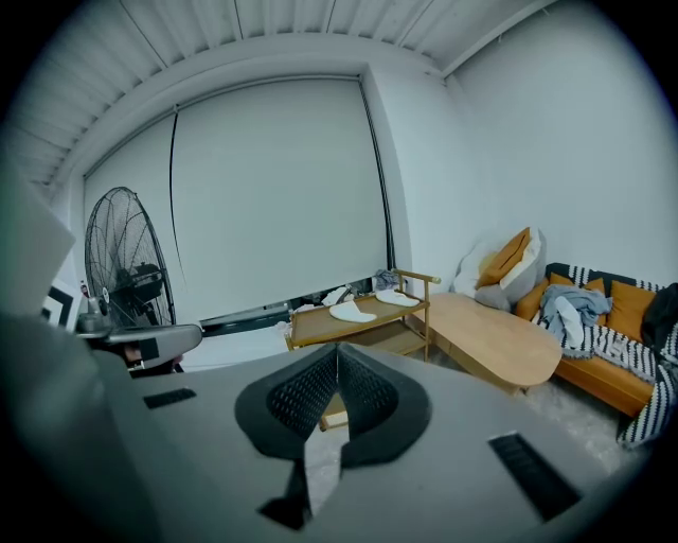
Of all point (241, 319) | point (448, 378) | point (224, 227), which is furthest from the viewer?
point (241, 319)

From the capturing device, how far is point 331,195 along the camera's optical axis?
116.0 cm

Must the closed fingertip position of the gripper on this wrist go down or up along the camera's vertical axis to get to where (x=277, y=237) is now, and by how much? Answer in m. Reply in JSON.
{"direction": "up", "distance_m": 0.285}

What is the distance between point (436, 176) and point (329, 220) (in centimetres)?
94.7

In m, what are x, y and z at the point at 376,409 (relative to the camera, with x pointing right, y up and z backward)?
(0.019, -0.072, -0.065)

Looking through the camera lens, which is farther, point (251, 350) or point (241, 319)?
point (241, 319)

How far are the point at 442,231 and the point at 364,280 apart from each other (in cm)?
84.1

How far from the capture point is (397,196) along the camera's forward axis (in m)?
1.119

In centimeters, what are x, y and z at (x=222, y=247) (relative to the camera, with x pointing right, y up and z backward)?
(-84.5, 15.5, -101.5)

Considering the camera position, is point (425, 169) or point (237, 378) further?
point (425, 169)

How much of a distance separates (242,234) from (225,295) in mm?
479

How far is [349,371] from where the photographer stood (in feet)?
0.292

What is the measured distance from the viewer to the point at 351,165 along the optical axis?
1156 mm

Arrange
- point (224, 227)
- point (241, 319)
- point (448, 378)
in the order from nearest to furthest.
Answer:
point (448, 378) → point (224, 227) → point (241, 319)

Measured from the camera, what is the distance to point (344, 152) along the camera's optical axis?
112.2 centimetres

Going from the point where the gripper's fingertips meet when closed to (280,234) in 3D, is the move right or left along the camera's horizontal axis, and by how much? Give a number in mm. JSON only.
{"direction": "left", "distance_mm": 420}

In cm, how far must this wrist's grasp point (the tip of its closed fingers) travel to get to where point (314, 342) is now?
55.4

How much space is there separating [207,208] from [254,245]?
0.472m

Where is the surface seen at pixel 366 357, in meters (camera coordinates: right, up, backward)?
(0.015, -0.051, -0.084)

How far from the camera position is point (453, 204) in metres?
1.156

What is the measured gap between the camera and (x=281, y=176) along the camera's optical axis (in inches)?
40.97

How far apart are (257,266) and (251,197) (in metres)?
0.505

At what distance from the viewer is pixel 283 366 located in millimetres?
73

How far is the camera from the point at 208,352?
1011 mm

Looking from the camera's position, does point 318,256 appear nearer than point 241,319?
Yes

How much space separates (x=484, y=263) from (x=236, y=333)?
2256 mm

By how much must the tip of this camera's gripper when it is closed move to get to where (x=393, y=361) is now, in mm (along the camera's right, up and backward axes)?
(37, 2, 27)
